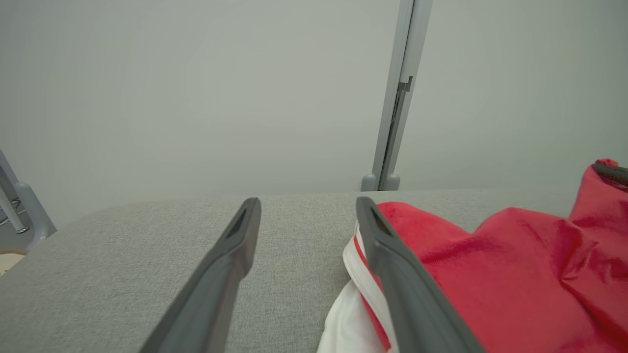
**Report the depth value at the surface at (x=151, y=81). Measure in cm. Tell me briefly.**
Roughly 53.0 cm from the viewpoint.

**Distance of the surface at (x=68, y=108) from the lens (cm)? Tell me briefly.**
It's about 53.3 cm away.

**Depth-wise, how much farther is the surface at (x=411, y=88) than the surface at (x=166, y=225) (cm)? Tell me briefly.**
Just about 30.7 cm.

**what depth is the surface at (x=204, y=148) at
Measure in cm. Tell me briefly.**
62.0 cm.

**Compute the depth of the surface at (x=65, y=181) in camera coordinates. Measure in cm. Tell me briefly.**
Estimated at 61.9 cm.

**Let me know the depth of the surface at (x=478, y=140). Measure in cm. Tell me briefly.**
About 68.3 cm from the camera.

